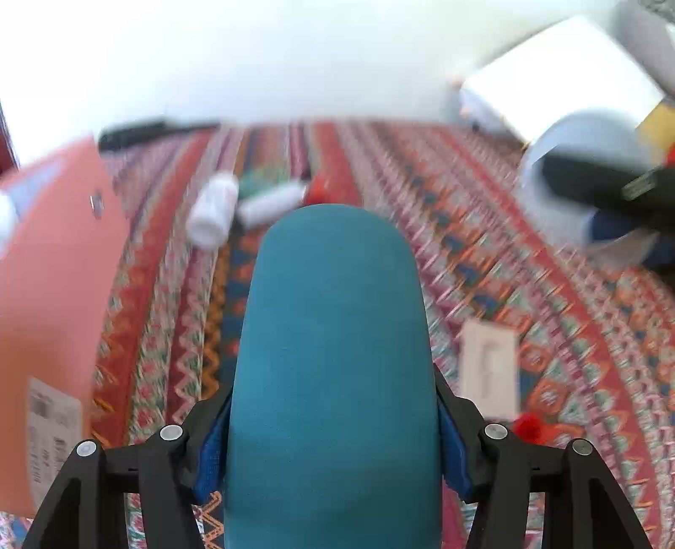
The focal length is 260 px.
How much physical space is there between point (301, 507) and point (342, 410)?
0.128 ft

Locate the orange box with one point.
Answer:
(55, 262)

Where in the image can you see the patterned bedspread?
(485, 262)

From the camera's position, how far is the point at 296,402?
0.079 m

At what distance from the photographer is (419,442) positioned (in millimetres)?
74

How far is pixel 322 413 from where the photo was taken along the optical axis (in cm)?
7.7

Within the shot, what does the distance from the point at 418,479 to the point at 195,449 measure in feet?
0.244

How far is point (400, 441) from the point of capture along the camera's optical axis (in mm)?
72

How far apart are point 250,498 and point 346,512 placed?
0.033 m

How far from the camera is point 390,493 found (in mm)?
65

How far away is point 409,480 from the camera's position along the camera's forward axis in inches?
2.66

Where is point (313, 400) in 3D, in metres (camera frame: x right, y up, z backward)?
(-0.007, -0.036, -0.079)

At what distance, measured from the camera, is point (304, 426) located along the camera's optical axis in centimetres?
7.5

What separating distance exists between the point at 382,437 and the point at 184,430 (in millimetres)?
68

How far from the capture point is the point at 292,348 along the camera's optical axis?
0.289 ft

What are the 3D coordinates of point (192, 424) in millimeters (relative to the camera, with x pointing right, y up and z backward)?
(-51, -49, -75)

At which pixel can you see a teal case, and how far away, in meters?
(333, 338), 0.089 meters
